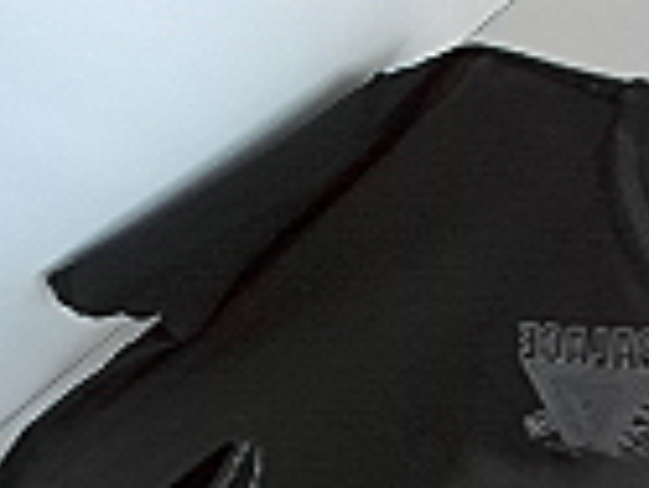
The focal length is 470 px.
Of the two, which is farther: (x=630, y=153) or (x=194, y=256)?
(x=194, y=256)

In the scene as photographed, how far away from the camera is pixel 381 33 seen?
1.069ft

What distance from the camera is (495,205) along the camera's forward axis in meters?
0.26

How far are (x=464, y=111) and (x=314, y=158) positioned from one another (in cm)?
10.1

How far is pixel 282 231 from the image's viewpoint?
0.33 metres

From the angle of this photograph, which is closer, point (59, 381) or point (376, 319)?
point (376, 319)

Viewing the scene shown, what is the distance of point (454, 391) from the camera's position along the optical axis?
233 mm

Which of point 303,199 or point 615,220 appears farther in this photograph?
point 303,199

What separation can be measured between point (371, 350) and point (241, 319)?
0.328ft

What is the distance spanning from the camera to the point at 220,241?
32.4cm

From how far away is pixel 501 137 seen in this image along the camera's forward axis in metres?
0.28

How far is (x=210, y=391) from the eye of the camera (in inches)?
11.93

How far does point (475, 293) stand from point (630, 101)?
0.12 metres

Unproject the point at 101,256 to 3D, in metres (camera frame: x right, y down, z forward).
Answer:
(-0.147, 0.009, 0.304)

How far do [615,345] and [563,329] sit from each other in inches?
0.86

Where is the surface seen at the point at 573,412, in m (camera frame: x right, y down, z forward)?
(0.111, 0.075, 0.207)

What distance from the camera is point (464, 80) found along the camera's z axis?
0.999 feet

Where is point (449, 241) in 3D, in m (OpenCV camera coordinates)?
(0.071, -0.001, 0.266)

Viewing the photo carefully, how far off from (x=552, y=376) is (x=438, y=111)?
0.579 feet

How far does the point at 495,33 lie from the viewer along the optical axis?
13.81 inches

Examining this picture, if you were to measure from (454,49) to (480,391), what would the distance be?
0.22 meters
